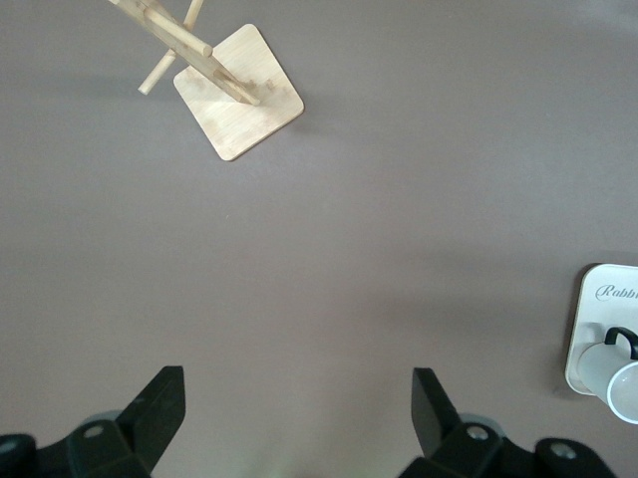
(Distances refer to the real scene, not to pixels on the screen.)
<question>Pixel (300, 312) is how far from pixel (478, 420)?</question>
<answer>around 56 cm</answer>
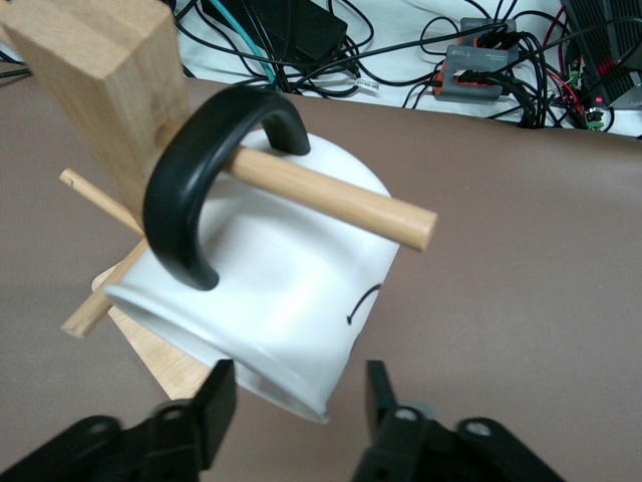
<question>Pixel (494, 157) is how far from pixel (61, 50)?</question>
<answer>around 54 cm</answer>
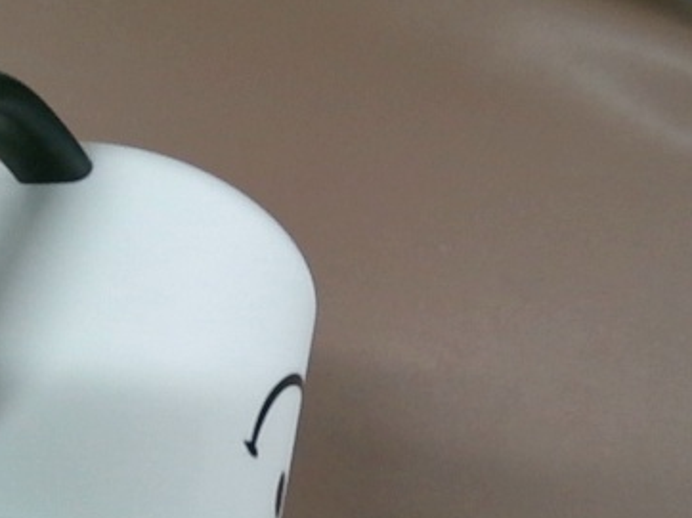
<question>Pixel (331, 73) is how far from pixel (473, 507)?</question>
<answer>around 30 cm</answer>
